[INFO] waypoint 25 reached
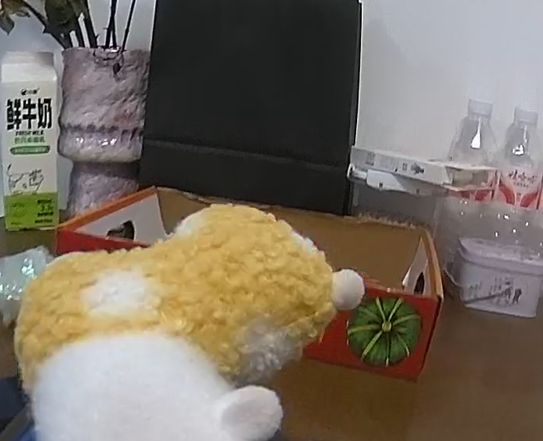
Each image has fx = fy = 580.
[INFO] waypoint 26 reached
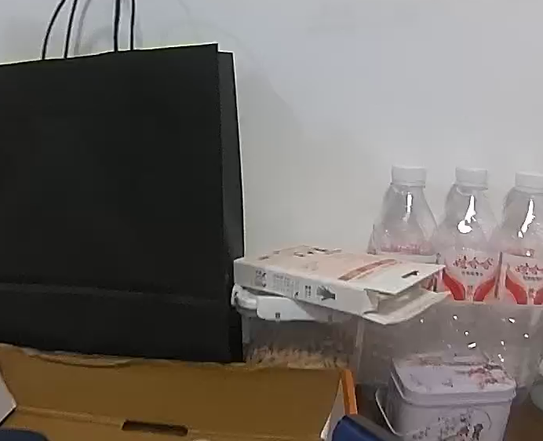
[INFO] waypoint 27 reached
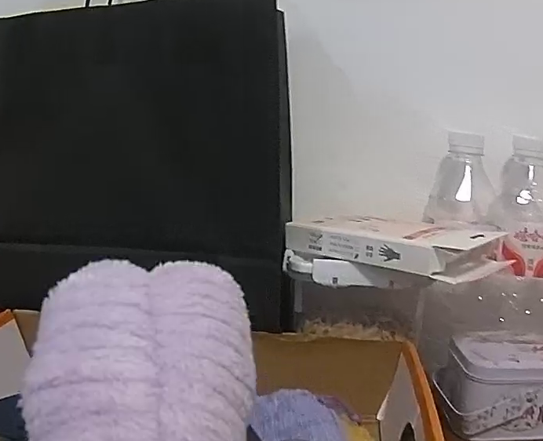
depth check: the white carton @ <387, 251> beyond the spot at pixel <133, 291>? yes
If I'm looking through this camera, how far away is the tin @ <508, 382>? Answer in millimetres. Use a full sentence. Relative to the camera, the tin @ <508, 382> sits at a depth of 400 mm.
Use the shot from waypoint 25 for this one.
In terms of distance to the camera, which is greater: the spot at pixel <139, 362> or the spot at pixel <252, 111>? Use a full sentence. Of the spot at pixel <139, 362> and the spot at pixel <252, 111>, the one with the larger depth is the spot at pixel <252, 111>.
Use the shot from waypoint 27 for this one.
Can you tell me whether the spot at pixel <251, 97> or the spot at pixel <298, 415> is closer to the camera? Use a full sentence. Of the spot at pixel <251, 97> and the spot at pixel <298, 415>, the one in front from the camera's view is the spot at pixel <298, 415>.
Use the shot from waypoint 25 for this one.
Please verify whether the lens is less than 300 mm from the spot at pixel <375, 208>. no
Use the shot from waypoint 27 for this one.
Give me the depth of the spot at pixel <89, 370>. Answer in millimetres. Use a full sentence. The z-distance from the camera to the spot at pixel <89, 370> is 90 mm.
